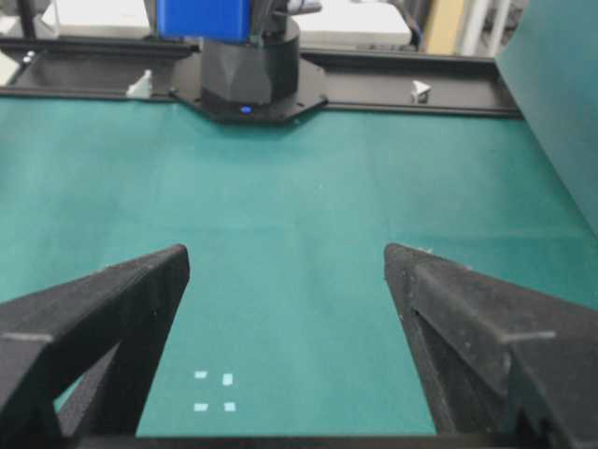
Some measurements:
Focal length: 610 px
Ranking the spot at x=281, y=284 and the spot at x=51, y=24 by distance from the camera, which comes out farther?
The spot at x=51, y=24
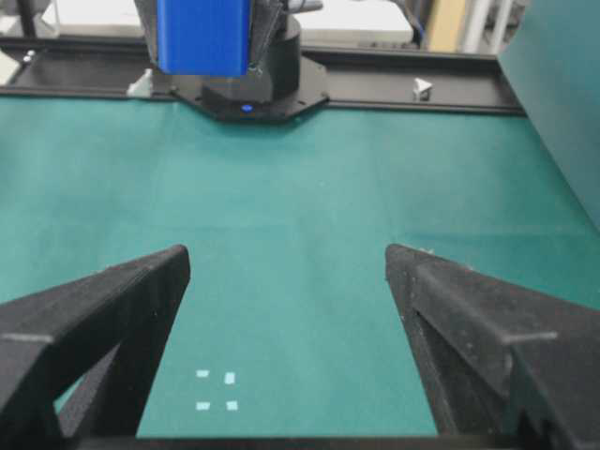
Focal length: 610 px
Ranking the designated position at x=216, y=391 and the spot at x=151, y=87 by distance from the camera, which comes out farther?
The spot at x=151, y=87
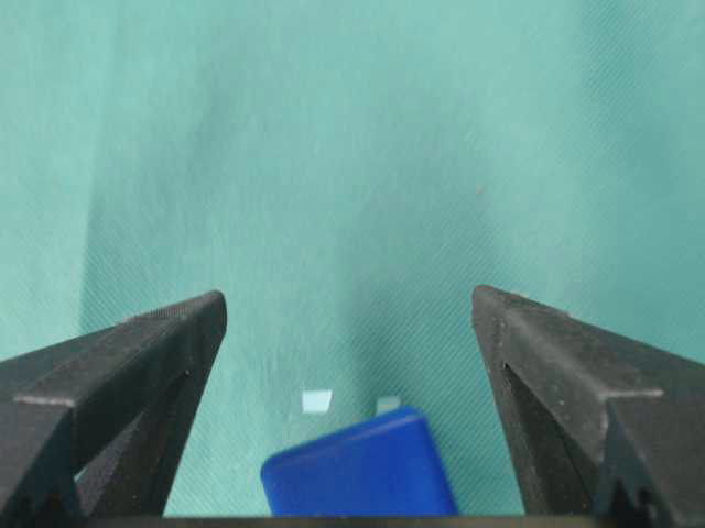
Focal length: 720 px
Ranking the blue block at x=358, y=476 and the spot at x=582, y=252 by distance from the camera, which comes out farther?
The spot at x=582, y=252
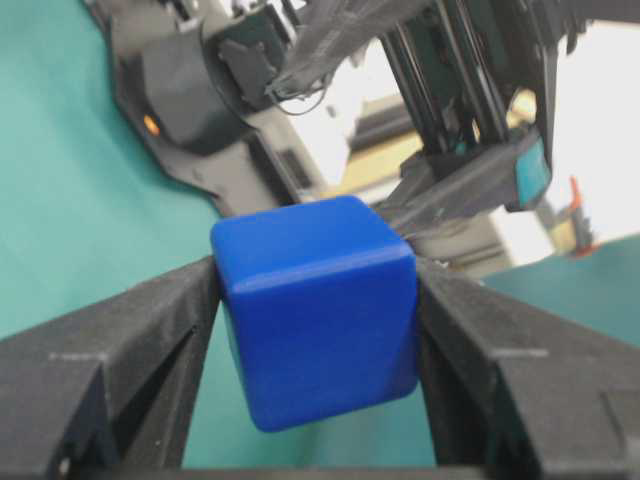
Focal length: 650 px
Ranking the spot at x=125, y=57 and the cube at x=318, y=307 by distance from the camera, which comes out farther?
The spot at x=125, y=57
